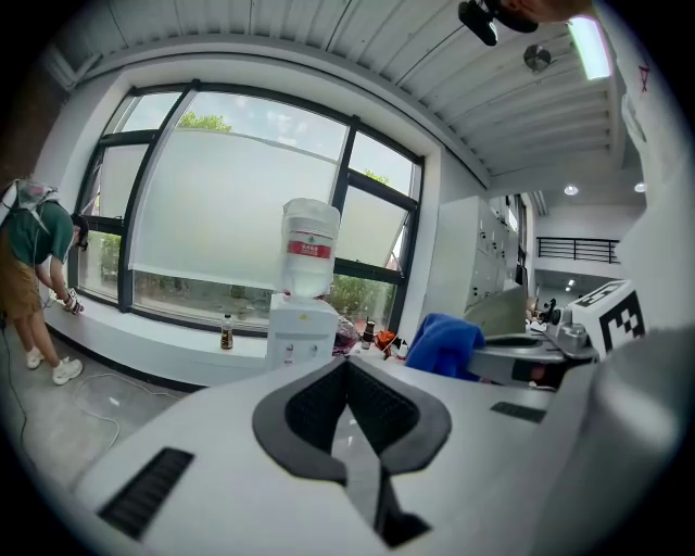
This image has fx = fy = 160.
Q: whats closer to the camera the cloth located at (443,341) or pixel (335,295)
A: The cloth located at (443,341)
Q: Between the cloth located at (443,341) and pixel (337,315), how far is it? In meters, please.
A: 0.62 metres
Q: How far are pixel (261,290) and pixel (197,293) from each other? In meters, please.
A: 0.54 metres
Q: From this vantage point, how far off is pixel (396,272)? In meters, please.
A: 1.64 metres
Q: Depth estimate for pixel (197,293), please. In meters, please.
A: 1.04 metres
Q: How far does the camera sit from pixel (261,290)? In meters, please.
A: 1.25 metres
